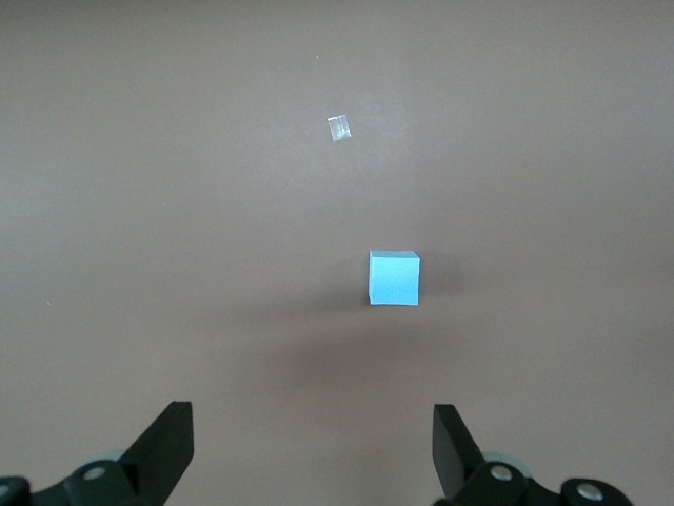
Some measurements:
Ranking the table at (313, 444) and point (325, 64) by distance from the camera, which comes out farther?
The table at (313, 444)
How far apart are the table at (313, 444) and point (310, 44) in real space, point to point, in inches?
Roughly 21.3 inches
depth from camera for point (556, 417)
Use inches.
Roughly 22.5 inches
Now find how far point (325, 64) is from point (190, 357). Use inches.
Roughly 17.0 inches
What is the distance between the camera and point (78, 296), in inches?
Roughly 22.1 inches
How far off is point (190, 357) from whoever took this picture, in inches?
Roughly 22.5 inches
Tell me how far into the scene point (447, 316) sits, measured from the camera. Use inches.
Roughly 21.8 inches
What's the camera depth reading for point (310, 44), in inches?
Roughly 19.9 inches
